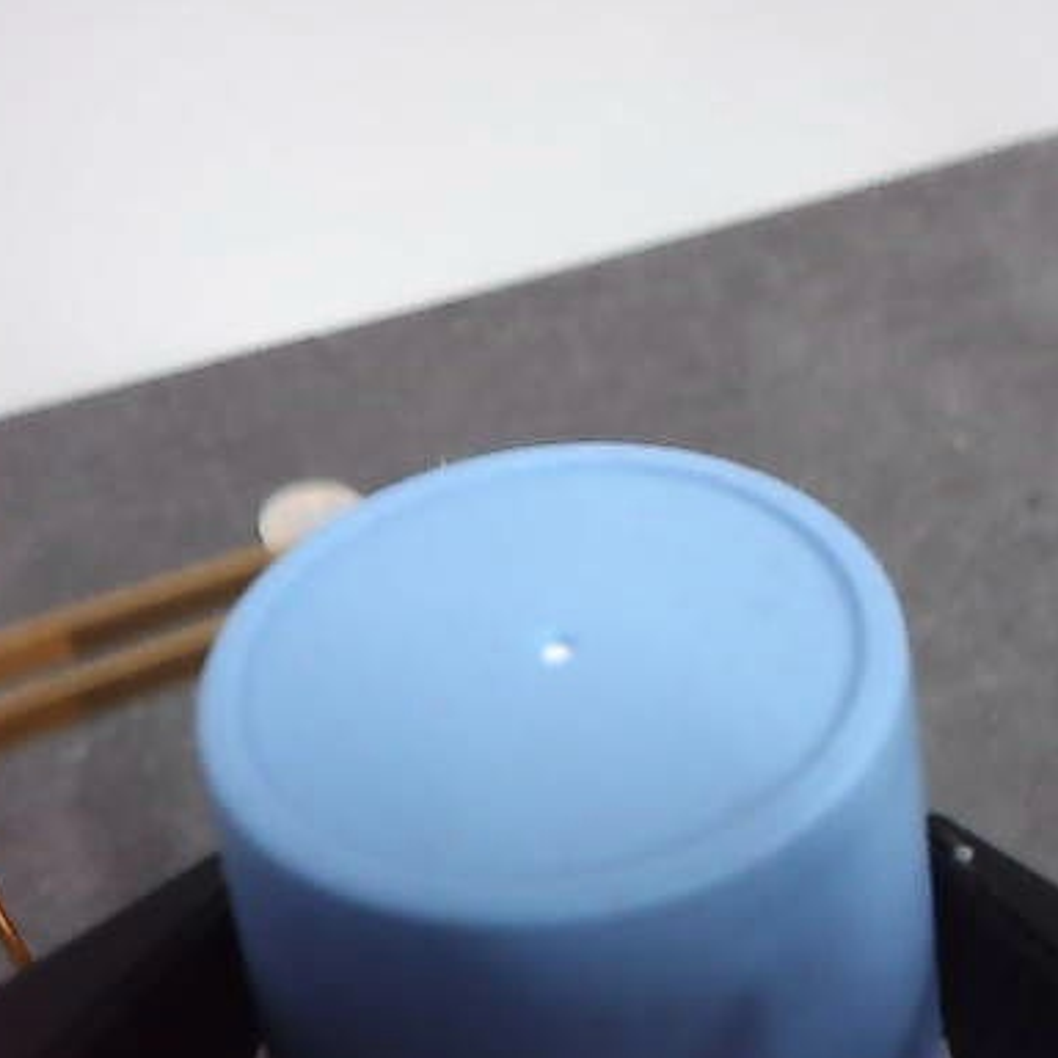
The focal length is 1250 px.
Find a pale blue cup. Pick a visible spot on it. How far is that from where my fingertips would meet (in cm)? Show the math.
Where the fingertips would meet: pixel (598, 863), depth ~ 13.3 cm
Pale blue cup: pixel (563, 759), depth ~ 8.7 cm
Ahead = object depth - fingertip depth = 8.7 - 13.3 = -4.6 cm
Right of the fingertips ~ -0.2 cm
Down from the fingertips ~ -1.7 cm
Straight-line distance = sqrt(ahead**2 + right**2 + down**2) = sqrt((-4.6)**2 + (-0.2)**2 + (-1.7)**2) = 4.9 cm
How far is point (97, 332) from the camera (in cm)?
55.1
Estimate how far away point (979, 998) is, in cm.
11.3
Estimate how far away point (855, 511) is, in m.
0.48
